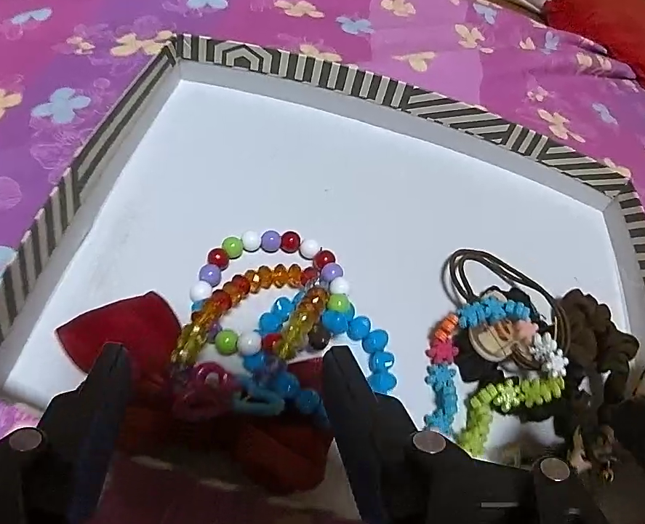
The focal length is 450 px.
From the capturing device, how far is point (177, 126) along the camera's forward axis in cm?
23.9

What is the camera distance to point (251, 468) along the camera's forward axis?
13.1 cm

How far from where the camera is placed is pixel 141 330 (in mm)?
152

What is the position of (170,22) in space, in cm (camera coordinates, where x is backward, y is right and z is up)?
(-31.5, -11.6, 19.8)

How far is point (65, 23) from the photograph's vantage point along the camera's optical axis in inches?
11.59

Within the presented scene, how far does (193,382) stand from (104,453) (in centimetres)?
5.9

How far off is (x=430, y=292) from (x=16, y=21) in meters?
0.393

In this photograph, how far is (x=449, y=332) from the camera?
0.633ft

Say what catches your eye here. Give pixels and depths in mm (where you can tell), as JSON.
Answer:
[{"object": "red cushion", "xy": [630, 44]}, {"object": "dark scrunchie", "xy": [603, 341], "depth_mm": 199}, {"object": "red bow", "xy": [121, 338]}]

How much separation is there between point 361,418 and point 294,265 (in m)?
0.110

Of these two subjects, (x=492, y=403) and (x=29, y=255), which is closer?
(x=29, y=255)

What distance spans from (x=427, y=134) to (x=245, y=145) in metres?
0.116

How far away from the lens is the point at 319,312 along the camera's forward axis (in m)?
0.175

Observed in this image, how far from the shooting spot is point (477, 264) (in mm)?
233

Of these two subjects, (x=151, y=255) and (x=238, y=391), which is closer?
(x=238, y=391)

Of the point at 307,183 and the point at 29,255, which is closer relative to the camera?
the point at 29,255

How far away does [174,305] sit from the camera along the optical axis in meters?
0.181

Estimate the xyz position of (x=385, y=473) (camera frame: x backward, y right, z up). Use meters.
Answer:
(-0.078, 0.013, -0.039)
